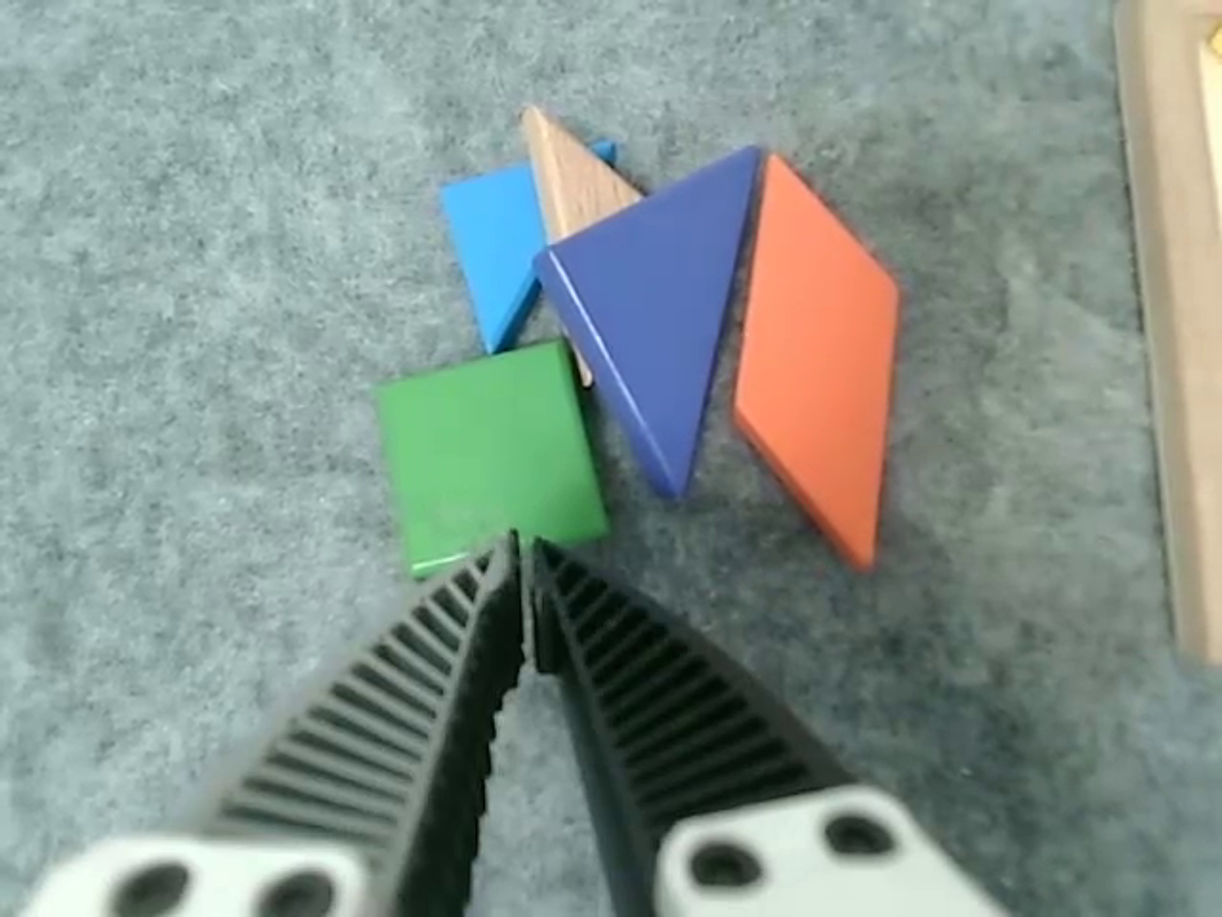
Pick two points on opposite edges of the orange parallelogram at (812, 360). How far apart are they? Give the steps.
Actual size ≈ 2.5 cm
Endpoints: (740, 353), (892, 369)
Size in the image = sqrt((892 - 740)^2 + (369 - 353)^2) = 153 px
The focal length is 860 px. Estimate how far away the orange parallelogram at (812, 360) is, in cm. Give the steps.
Distance = focal length * actual size / size in the image = 860 * 2.5 / 153 = 14.1 cm
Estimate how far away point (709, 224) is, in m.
0.148
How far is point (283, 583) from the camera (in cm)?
15.6
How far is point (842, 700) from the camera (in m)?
0.142
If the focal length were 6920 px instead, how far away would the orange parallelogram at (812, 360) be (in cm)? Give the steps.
Distance = focal length * actual size / size in the image = 6920 * 2.5 / 153 = 113.1 cm
